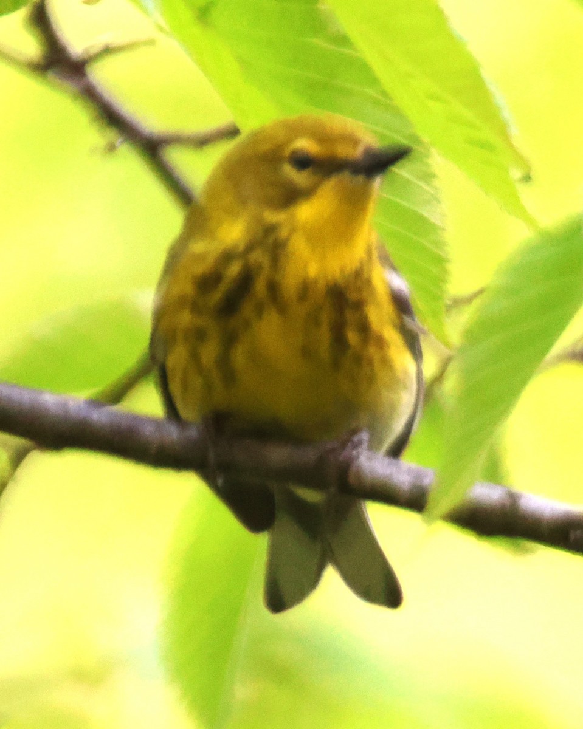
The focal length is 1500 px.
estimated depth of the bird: 0.284 m
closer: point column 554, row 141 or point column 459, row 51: point column 459, row 51
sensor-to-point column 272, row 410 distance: 0.293 m
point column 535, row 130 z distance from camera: 0.317 m
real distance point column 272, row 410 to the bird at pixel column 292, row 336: 0.017 m
